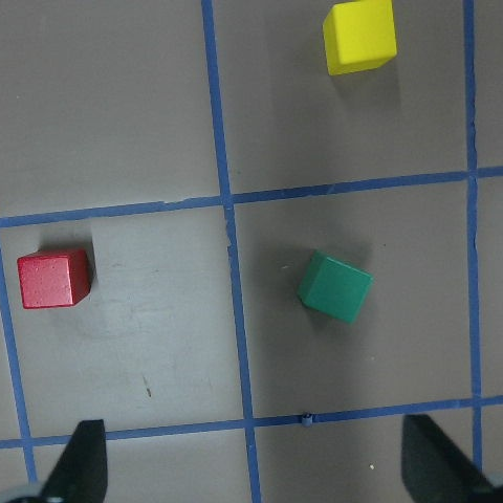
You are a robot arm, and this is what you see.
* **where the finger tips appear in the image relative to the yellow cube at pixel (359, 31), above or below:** below
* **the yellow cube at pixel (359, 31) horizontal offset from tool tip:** right 11.3 centimetres
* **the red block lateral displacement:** left 15.8 centimetres
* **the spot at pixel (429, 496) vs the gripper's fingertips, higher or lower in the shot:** lower
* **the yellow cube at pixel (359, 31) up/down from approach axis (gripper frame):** up 21.8 centimetres
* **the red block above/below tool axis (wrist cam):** up 0.2 centimetres
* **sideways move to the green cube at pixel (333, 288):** right 9.8 centimetres
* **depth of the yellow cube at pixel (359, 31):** 41.3 centimetres
